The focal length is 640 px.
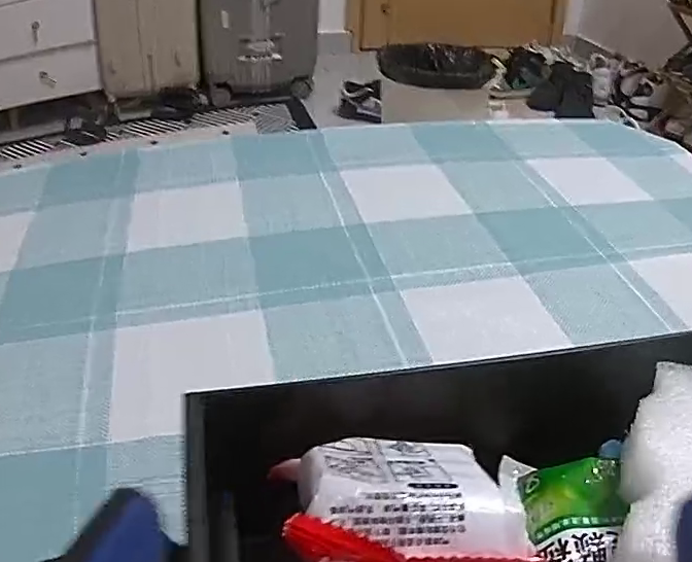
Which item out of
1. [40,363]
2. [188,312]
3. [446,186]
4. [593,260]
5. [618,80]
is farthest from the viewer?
[618,80]

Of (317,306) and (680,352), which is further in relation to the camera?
(317,306)

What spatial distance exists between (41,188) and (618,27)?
2294mm

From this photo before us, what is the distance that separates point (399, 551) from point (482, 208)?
0.307 m

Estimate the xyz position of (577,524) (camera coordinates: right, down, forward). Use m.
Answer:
(0.063, 0.067, 0.157)

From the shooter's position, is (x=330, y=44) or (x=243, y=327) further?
(x=330, y=44)

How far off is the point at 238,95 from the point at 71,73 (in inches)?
20.19

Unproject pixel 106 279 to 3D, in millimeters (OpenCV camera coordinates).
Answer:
(-136, -2, 340)

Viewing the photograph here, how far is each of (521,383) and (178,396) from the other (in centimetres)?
15.2

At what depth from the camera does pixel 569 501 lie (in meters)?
0.166

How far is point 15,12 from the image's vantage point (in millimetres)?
1502

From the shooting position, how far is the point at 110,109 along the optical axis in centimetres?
174.2

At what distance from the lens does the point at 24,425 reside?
249 millimetres

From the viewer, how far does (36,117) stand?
173.8 centimetres

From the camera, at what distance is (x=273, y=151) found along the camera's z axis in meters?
0.477

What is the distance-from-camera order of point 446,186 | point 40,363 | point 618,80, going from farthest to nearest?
point 618,80 → point 446,186 → point 40,363

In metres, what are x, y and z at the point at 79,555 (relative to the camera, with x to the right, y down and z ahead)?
(-0.044, 0.043, 0.089)

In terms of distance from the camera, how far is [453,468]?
0.155 metres

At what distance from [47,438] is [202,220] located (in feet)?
0.606

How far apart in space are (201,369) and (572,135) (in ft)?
1.309

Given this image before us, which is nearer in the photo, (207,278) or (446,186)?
(207,278)

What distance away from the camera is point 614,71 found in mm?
1866

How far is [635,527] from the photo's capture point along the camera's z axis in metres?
0.125
